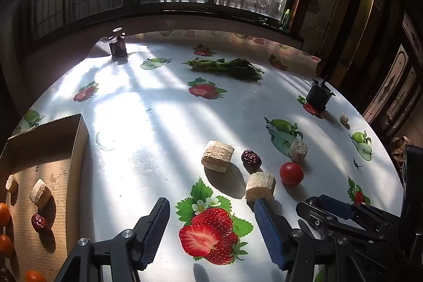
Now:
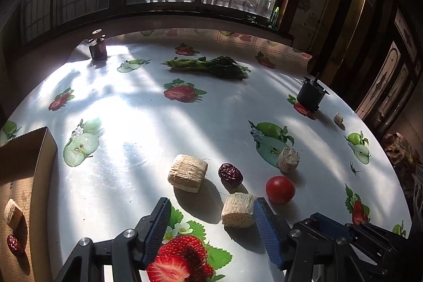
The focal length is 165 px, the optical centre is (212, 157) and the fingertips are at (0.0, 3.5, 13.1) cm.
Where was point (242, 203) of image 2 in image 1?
[263, 179]
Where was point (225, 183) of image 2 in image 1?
[246, 166]
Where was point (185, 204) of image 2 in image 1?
[215, 181]
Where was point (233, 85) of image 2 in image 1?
[249, 85]
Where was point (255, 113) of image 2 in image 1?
[269, 111]
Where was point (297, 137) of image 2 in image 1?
[306, 133]
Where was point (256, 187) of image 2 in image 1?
[272, 171]
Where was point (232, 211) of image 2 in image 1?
[255, 186]
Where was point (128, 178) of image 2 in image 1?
[163, 161]
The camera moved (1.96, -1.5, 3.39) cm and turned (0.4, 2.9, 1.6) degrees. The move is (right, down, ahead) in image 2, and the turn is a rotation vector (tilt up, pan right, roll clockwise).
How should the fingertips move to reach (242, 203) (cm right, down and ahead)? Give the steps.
In image 1: (263, 179)
Lens distortion: small
Corrected for the turn = (263, 179) rotated by (-0.4, -2.9, -1.6) degrees = (255, 179)
Shift in y = 179 - 203 = -24 px
Pixels from centre = 179 - 157 = 22 px
Depth = (focal length * move down - pixels from centre * move ahead) / shift = (165 * (-1.5) - 22 * 3.39) / (-24) = (-247.5 - 74.58) / (-24) = -322.08 / (-24) = 13.4 cm
Right of the camera = (x - centre x) * depth / focal length = (242 - 212) * 13.4 / 165 = 2.4 cm
Down from the camera = (y - centre y) * depth / focal length = (203 - 157) * 13.4 / 165 = 3.7 cm
Offset = (right, down, depth) - fingertips = (2.4, 3.7, 13.4) - (0.0, 3.5, 13.1) = (2.4, 0.2, 0.3) cm
Between the fingers? maybe
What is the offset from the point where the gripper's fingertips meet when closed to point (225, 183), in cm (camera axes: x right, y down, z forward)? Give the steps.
In image 1: (246, 166)
Lens distortion: small
Corrected for the turn = (246, 166) rotated by (-0.4, -2.9, -1.6) degrees = (238, 166)
Shift in y = 166 - 183 = -17 px
Pixels from centre = 166 - 157 = 9 px
Depth = (focal length * move down - pixels from centre * move ahead) / shift = (165 * (-1.5) - 9 * 3.39) / (-17) = (-247.5 - 30.51) / (-17) = -278.01 / (-17) = 16.4 cm
Right of the camera = (x - centre x) * depth / focal length = (225 - 212) * 16.4 / 165 = 1.3 cm
Down from the camera = (y - centre y) * depth / focal length = (183 - 157) * 16.4 / 165 = 2.6 cm
Offset = (right, down, depth) - fingertips = (1.3, 2.6, 16.4) - (0.0, 3.5, 13.1) = (1.3, -0.9, 3.3) cm
Between the fingers? no
